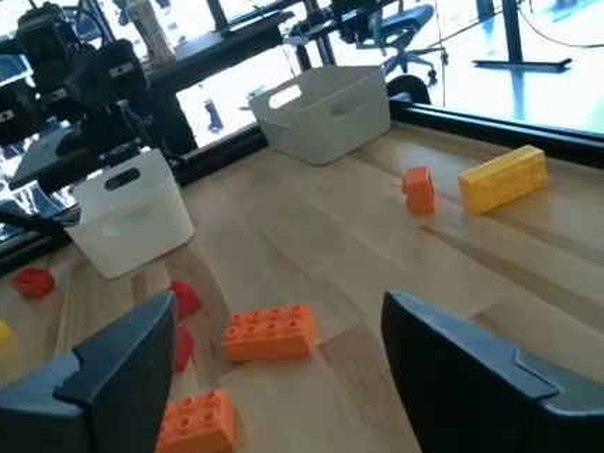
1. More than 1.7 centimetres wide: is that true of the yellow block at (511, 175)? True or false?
true
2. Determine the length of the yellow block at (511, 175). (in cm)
6.7 centimetres
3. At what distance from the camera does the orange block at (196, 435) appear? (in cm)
27.1 centimetres
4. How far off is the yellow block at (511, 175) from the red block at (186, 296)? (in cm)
29.3 centimetres
